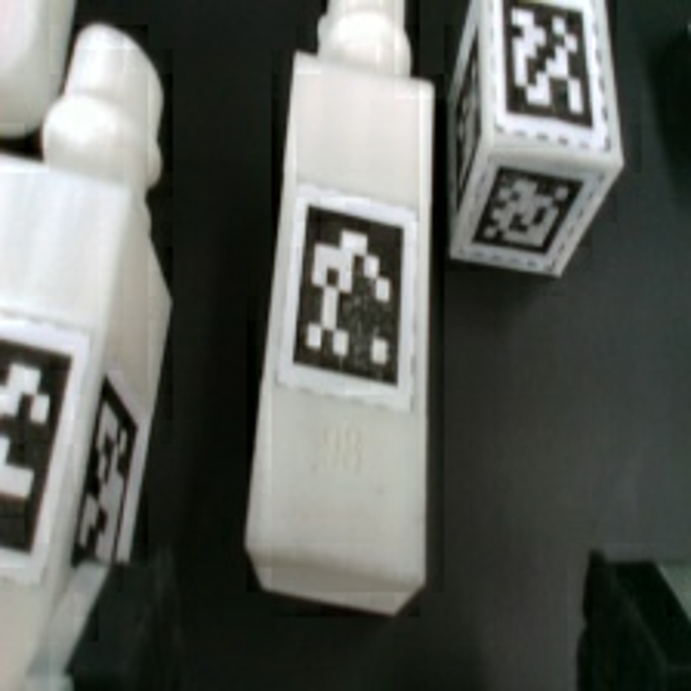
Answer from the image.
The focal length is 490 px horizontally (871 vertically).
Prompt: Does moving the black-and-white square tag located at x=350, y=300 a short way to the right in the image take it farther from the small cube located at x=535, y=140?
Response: No

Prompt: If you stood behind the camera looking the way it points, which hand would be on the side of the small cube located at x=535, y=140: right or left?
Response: Right

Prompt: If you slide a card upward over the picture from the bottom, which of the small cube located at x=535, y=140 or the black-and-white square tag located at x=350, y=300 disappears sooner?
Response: The black-and-white square tag

